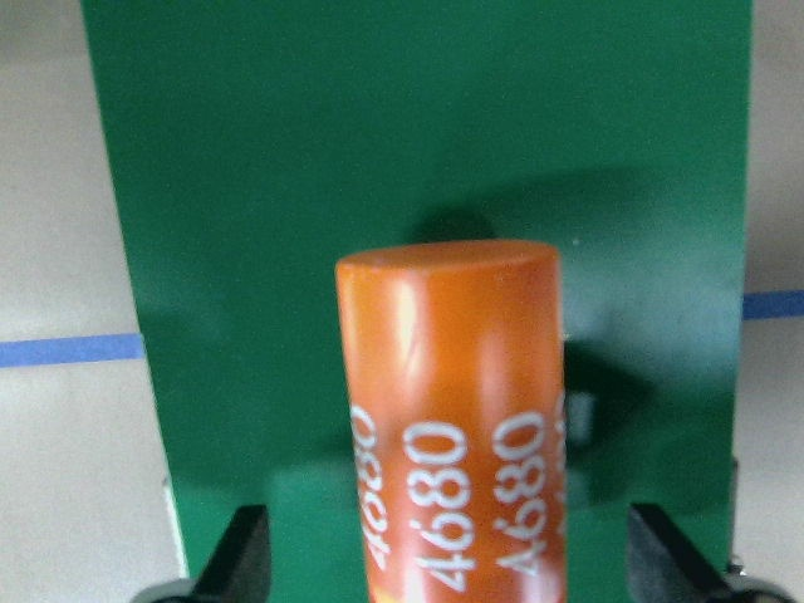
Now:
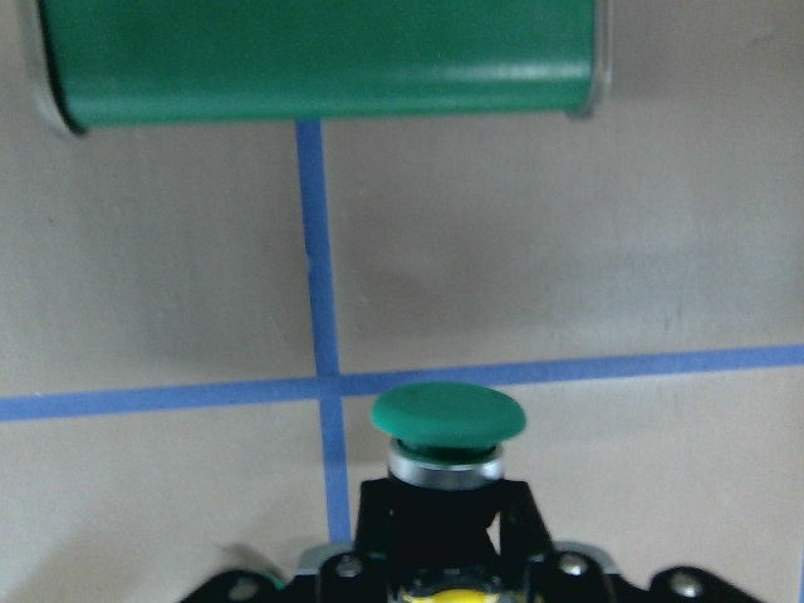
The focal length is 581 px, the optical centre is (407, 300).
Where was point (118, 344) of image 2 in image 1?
out of view
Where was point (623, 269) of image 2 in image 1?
out of view
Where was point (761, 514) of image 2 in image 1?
out of view
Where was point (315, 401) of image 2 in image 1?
out of view
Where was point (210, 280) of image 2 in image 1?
out of view
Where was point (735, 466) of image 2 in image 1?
out of view
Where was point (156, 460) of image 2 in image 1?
out of view
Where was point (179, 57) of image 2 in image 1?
out of view
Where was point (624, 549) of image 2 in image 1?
out of view
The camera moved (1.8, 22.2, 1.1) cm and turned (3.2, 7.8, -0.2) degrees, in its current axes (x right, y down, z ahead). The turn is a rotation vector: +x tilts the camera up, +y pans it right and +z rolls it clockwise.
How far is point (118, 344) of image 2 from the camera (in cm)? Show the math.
Same point in image 1: out of view, so can't triangulate
Depth ~ 23.5 cm
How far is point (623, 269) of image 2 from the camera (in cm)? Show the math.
Same point in image 1: out of view, so can't triangulate
Depth ~ 25.5 cm
